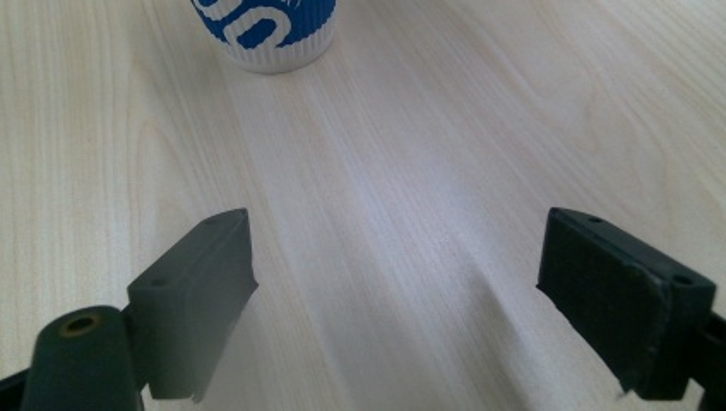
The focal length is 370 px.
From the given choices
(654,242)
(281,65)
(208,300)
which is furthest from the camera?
(281,65)

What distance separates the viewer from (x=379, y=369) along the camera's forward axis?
118 mm

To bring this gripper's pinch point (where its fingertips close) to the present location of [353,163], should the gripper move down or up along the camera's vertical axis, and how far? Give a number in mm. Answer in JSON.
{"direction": "up", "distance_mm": 23}

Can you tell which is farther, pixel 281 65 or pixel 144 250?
pixel 281 65

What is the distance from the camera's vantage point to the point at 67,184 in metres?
0.149

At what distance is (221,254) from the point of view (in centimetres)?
7.8

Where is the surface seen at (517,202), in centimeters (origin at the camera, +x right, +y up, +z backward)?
(5.9, 0.1, -14.0)

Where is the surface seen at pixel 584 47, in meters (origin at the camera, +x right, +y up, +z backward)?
(0.103, 0.073, -0.172)

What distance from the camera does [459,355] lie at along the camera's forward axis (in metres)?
0.118

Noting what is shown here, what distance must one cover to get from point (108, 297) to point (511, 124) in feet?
0.548

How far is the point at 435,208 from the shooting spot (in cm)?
14.0

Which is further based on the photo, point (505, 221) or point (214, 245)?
point (505, 221)

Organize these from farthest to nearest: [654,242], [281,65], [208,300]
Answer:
[281,65] → [654,242] → [208,300]

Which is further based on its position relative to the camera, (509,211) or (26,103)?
(26,103)

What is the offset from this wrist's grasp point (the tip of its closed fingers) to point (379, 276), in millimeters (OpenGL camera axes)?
(-3, -18, -17)

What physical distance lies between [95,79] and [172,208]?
85mm

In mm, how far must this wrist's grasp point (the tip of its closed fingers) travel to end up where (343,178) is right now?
41

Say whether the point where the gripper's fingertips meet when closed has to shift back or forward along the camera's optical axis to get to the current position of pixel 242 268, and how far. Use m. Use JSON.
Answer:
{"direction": "back", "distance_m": 0.021}

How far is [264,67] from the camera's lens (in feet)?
0.547

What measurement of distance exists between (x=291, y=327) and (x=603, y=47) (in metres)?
0.183

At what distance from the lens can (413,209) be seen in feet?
0.460

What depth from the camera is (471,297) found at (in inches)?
4.96

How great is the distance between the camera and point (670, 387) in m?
0.066

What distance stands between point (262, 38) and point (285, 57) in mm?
14

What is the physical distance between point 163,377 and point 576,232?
0.288 ft

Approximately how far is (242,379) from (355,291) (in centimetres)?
4.5

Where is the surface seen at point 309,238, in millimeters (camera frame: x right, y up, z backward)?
(-19, -12, -136)
